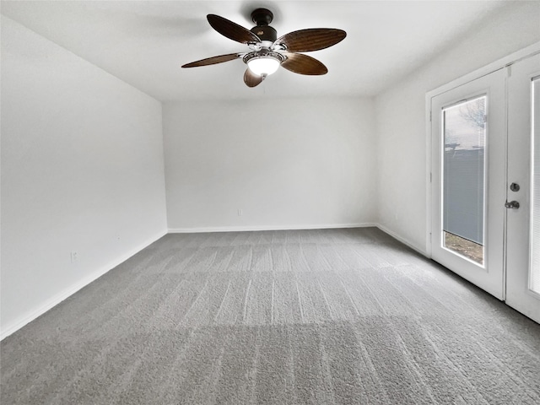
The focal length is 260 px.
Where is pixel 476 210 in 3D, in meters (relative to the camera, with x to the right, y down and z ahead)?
(2.01, 0.08, 2.54)

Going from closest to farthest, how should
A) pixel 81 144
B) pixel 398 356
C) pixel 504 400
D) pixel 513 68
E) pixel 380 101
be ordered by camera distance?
pixel 504 400 → pixel 398 356 → pixel 513 68 → pixel 81 144 → pixel 380 101

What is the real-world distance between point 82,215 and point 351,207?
170 inches

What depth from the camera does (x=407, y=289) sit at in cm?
254

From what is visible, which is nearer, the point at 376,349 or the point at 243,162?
the point at 376,349

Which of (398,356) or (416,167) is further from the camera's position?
(416,167)

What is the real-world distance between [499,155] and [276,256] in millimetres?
2600

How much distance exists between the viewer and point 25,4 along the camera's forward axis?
77.9 inches

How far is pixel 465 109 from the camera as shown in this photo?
264cm

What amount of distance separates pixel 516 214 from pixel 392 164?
2463mm

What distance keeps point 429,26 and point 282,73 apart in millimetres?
1757

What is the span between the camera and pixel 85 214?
2934mm

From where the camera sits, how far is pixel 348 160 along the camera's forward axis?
16.6 feet

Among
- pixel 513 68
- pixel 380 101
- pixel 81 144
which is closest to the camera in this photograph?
pixel 513 68

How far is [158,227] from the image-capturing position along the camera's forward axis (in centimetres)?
477

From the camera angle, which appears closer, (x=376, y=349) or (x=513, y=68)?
(x=376, y=349)

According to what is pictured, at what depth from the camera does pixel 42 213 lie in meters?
2.39

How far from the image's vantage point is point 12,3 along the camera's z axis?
1959 millimetres

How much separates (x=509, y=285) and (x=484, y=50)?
6.83 ft

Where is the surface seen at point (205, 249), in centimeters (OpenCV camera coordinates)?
(-100, 72, 404)

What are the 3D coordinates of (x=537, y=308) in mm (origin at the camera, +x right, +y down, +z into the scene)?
(1983, 786, 1938)

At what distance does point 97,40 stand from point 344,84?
3291 mm

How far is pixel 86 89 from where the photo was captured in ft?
9.78
